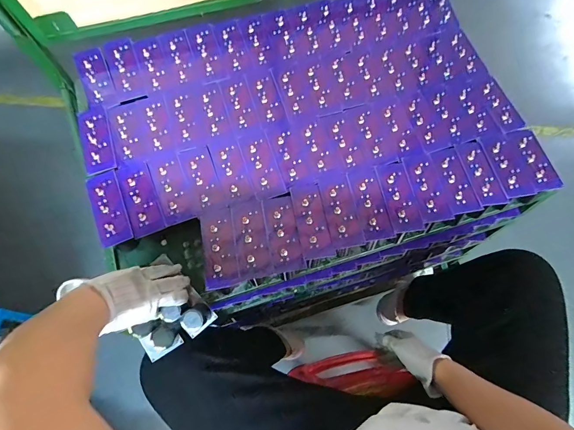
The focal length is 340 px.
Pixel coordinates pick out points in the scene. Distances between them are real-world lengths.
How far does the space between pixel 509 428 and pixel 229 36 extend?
83.0 centimetres

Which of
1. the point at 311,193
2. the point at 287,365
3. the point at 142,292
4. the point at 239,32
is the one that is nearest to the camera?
the point at 142,292

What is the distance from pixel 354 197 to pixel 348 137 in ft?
0.424

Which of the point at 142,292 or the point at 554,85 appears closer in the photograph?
the point at 142,292

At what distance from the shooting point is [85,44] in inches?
29.35

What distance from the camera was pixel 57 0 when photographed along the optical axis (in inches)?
24.35

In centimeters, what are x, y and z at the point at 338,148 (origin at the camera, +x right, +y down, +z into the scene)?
(9.7, -12.2, 64.7)

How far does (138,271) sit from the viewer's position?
1.546 ft

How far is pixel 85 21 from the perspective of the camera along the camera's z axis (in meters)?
0.663

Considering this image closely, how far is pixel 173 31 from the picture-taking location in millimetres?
759

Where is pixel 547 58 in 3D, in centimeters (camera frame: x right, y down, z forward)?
(152.6, -90.9, 202.8)

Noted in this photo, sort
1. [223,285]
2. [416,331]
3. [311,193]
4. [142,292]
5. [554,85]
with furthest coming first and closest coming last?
[554,85] → [416,331] → [311,193] → [223,285] → [142,292]

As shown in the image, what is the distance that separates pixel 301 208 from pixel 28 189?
1.658m

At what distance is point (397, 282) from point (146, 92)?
2.673 feet

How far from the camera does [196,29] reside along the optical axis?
2.491ft

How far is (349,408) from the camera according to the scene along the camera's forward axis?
0.528 metres

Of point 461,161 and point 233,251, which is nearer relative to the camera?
point 233,251

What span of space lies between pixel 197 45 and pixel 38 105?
4.225 feet

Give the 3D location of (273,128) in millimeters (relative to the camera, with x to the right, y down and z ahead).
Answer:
(-24, -161, 663)

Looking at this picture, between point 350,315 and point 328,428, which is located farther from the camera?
point 350,315

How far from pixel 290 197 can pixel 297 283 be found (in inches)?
7.35

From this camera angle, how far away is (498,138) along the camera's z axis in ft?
2.121

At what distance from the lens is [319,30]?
0.766 meters
